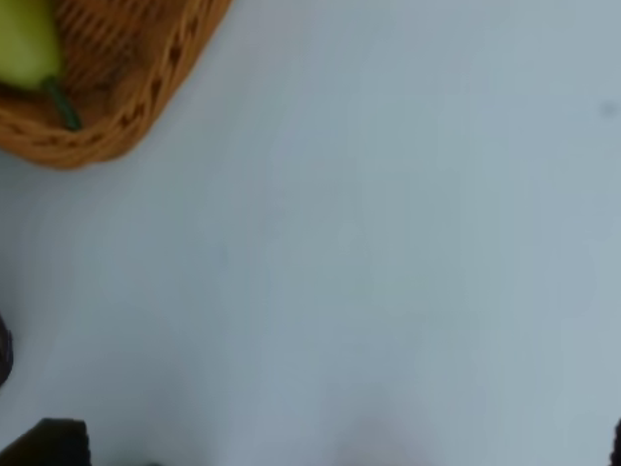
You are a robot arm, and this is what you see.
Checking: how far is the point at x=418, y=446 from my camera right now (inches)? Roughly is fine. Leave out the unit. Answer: 14
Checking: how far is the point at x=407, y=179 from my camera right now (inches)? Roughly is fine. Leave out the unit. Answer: 14
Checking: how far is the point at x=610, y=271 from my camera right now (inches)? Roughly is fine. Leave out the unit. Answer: 14
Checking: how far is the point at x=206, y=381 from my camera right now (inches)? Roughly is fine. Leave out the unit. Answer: 14
